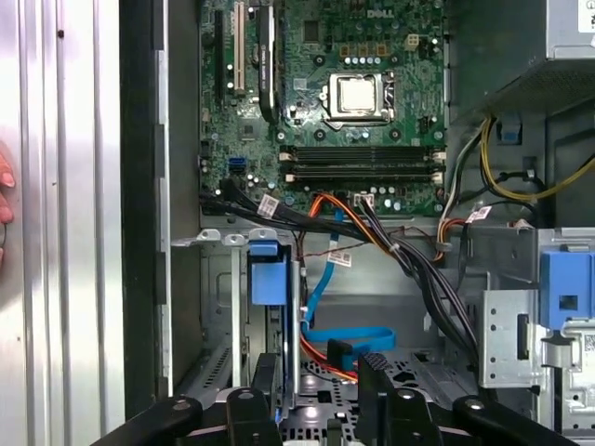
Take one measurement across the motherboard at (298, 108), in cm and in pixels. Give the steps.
Actual span ≈ 24.5 cm
Endpoints: (201, 108), (443, 108)
Span in pixels = 443 - 201 = 242 px
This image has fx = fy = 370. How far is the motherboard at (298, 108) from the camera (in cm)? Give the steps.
Depth = focal length * actual span / span in pixels = 370 * 24.5 / 242 = 37.5 cm
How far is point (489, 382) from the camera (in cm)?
22.7
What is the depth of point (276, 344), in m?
0.24
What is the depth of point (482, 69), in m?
0.31
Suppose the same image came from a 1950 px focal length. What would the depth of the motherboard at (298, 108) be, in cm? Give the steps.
Depth = focal length * actual span / span in pixels = 1950 * 24.5 / 242 = 197.4 cm
